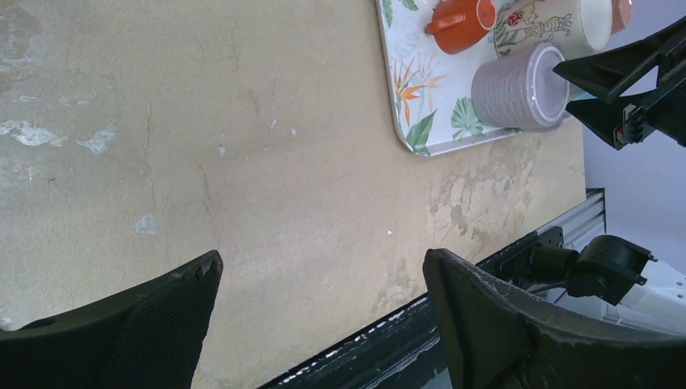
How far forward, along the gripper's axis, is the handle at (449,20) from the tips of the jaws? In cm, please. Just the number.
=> 33.7
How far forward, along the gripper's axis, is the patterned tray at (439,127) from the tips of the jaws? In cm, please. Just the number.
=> 28.5
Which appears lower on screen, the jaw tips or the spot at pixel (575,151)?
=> the jaw tips
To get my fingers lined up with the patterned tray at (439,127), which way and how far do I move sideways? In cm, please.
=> right 12.5
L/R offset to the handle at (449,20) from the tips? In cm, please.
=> right 12.5
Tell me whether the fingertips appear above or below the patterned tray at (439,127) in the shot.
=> below
